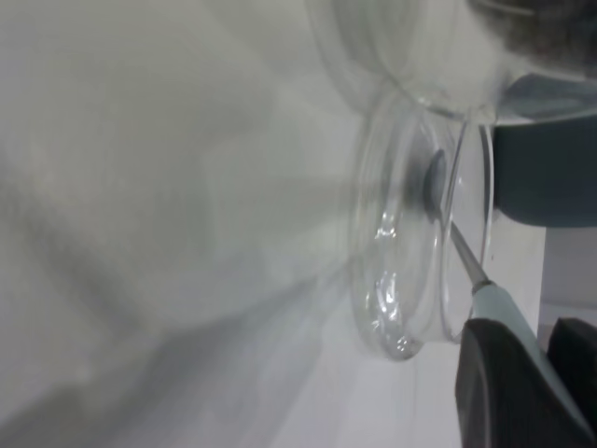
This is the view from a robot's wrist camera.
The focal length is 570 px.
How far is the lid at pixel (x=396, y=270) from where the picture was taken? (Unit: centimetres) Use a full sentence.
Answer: The estimated depth of the lid at pixel (x=396, y=270) from the camera is 20.7cm.
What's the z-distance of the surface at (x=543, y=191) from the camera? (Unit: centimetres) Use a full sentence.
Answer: The surface at (x=543, y=191) is at a depth of 34.5cm.
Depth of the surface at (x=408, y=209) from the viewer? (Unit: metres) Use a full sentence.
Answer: The surface at (x=408, y=209) sits 0.211m from the camera.
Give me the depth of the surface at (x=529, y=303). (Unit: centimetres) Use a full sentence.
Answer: The camera sees the surface at (x=529, y=303) at a depth of 69.9cm.
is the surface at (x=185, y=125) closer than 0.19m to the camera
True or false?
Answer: true
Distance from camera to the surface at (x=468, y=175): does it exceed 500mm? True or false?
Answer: false
